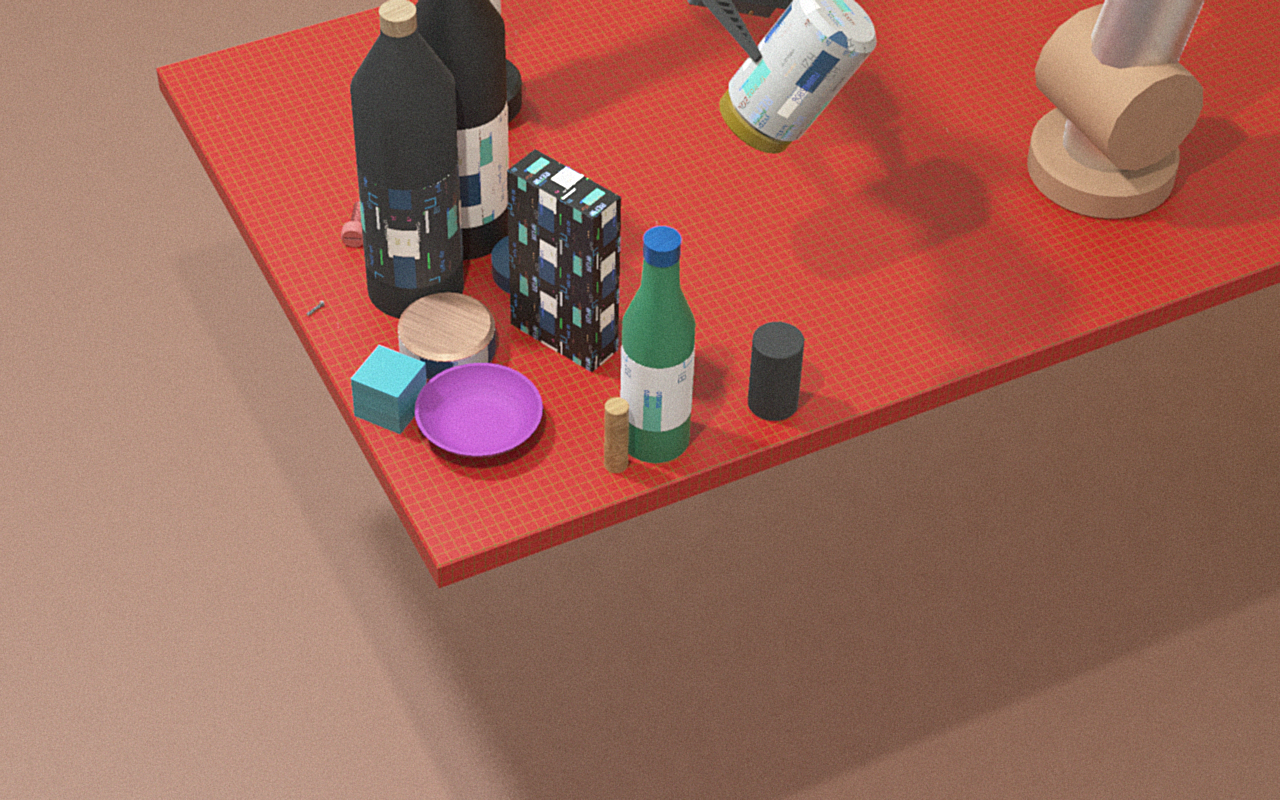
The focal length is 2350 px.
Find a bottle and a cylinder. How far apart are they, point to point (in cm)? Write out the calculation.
Bottle: at (407, 166), depth: about 197.4 cm
Cylinder: at (775, 370), depth: about 198.3 cm
Difference in the image plane: about 35.5 cm
Depth difference = 198.3 - 197.4 = 0.9 cm
Total distance = sqrt(difference in the image plane^2 + depth difference^2) = sqrt(35.5^2 + 0.9^2) = 35.5 cm
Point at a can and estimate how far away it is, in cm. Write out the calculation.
Location: (447, 332)
Edges: (399, 346), (493, 319)
Size in pixels = sqrt((493 - 399)^2 + (346 - 319)^2) = 98 px
Real size: about 8.6 cm
Distance = focal length * real size / size in pixels = 2350 * 8.6 / 98 = 206.2 cm
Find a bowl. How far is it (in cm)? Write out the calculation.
Location: (478, 409)
Edges: (415, 410), (541, 410)
Size in pixels = 541 - 415 = 126 px
Real size: about 10.8 cm
Distance = focal length * real size / size in pixels = 2350 * 10.8 / 126 = 201.4 cm
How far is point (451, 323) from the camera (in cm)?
205.4
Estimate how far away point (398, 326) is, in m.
2.06
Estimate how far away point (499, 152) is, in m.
2.09
